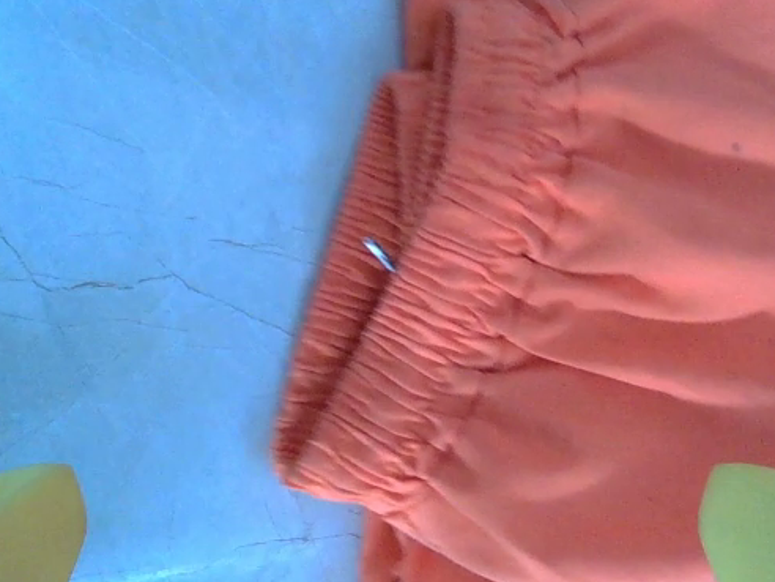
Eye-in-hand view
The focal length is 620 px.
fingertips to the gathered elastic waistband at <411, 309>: 10.1 cm
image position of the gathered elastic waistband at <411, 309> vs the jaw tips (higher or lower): higher
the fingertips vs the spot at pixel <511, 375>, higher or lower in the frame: lower
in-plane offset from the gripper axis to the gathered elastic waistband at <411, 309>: 0.7 cm right, then 2.4 cm down
